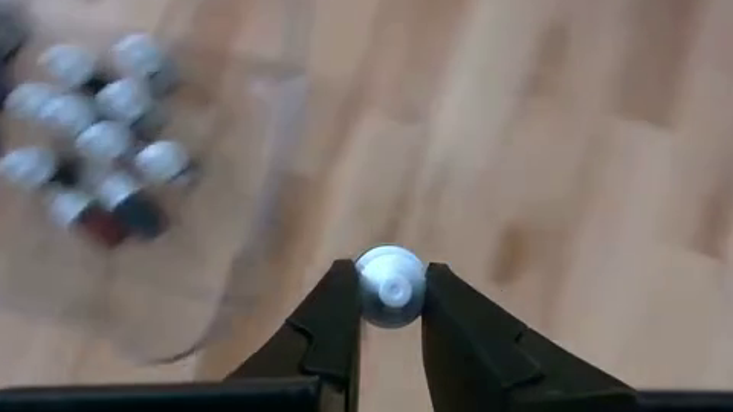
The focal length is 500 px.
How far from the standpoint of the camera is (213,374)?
285 millimetres

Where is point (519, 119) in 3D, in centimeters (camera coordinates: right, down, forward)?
(9.2, -5.2, 29.8)

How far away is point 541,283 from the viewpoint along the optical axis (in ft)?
0.94

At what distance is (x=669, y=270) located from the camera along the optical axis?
11.27 inches

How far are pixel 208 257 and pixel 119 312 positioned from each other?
0.202ft

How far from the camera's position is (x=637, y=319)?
28.4cm

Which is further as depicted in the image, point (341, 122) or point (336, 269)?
point (341, 122)

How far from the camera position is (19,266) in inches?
11.57

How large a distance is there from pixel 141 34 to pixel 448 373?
0.31m

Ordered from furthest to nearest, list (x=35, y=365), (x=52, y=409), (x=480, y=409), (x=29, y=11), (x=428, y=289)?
(x=29, y=11), (x=35, y=365), (x=428, y=289), (x=480, y=409), (x=52, y=409)

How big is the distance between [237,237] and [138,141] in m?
0.08

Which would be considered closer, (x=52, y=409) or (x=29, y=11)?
(x=52, y=409)

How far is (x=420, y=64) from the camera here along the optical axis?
0.995 feet

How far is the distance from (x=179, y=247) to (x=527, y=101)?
22.7cm

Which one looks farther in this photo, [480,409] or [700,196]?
[700,196]

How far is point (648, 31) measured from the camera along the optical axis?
0.30 m

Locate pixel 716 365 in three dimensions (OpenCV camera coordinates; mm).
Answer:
(198, 90, 280)

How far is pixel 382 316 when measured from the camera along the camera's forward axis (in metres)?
0.10

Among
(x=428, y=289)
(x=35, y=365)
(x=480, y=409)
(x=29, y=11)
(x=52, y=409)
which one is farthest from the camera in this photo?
(x=29, y=11)

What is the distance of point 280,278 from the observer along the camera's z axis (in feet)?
0.95

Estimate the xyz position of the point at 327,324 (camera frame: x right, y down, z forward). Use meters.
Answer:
(-0.006, 0.018, 0.075)

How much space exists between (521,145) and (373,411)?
17.8 cm

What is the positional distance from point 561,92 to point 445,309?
253 millimetres
